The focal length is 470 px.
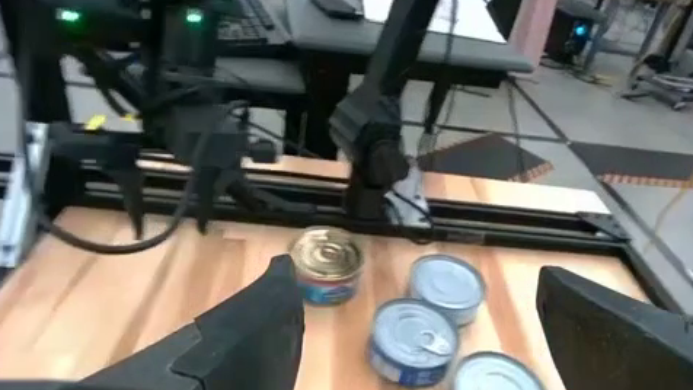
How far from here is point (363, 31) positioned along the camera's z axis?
2.895 ft

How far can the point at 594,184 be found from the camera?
2.71 metres

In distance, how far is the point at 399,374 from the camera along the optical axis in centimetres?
42.3

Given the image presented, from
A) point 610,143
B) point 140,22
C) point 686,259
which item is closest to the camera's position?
point 140,22

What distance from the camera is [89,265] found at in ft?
1.68

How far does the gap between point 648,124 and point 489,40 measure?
11.565 ft

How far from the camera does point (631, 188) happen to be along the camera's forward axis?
271.5 cm

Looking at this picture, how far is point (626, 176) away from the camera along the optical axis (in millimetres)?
2840

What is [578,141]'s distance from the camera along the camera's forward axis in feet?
10.51

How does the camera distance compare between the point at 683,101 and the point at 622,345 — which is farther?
the point at 683,101

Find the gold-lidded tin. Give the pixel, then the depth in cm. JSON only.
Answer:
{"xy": [328, 265], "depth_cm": 50.0}

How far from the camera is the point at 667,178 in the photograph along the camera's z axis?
2892mm

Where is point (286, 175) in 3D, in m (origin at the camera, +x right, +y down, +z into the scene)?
(-0.085, -0.028, 0.690)

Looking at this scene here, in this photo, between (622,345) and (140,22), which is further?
(140,22)

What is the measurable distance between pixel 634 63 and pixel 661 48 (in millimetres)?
401

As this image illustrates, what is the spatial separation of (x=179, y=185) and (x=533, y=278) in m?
0.47

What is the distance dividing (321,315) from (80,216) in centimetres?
31.5

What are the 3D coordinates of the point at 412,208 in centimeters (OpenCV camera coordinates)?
(9.2, 1.9, 64.0)
